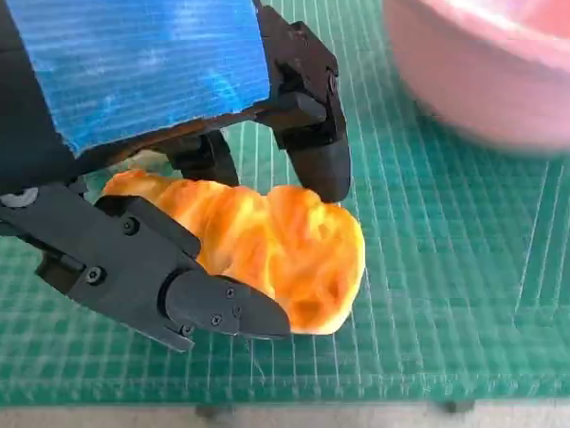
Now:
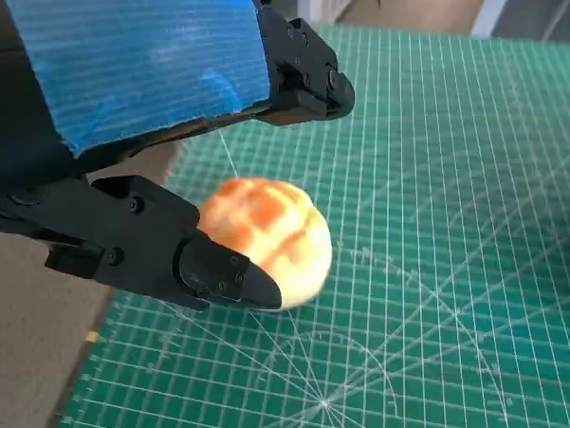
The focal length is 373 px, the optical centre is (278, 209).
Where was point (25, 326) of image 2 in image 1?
out of view
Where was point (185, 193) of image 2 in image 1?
hidden
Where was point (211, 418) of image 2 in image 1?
hidden
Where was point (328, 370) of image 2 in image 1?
hidden
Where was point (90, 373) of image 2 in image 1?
out of view
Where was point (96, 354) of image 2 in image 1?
out of view
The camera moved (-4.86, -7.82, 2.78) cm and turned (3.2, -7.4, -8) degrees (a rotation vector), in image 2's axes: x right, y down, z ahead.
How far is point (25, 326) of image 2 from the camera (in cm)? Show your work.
Same point in image 1: out of view, so can't triangulate
Depth ≈ 20.3 cm
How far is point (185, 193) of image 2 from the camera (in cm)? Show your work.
Same point in image 1: hidden, so can't triangulate
Depth ≈ 25.7 cm
